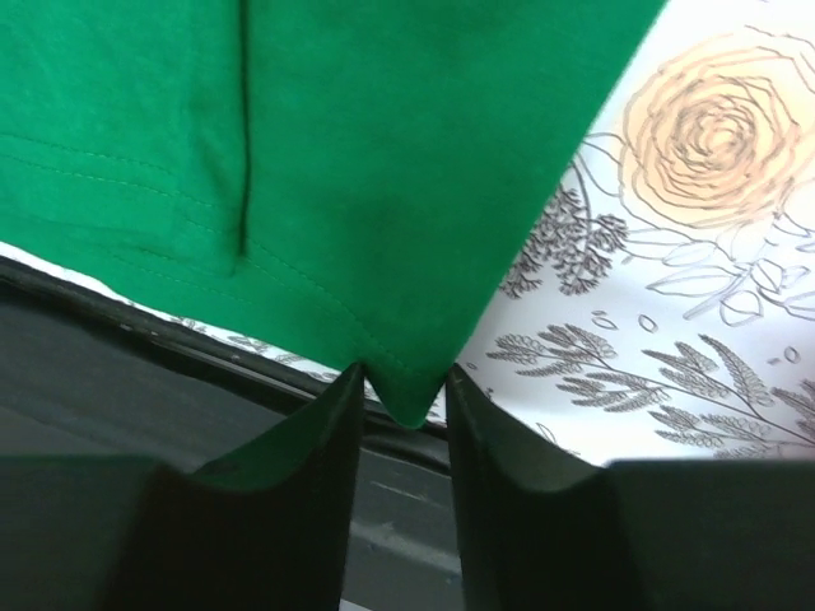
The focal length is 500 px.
distance from fingertips to the green t-shirt at 318,178 = 6.2 centimeters
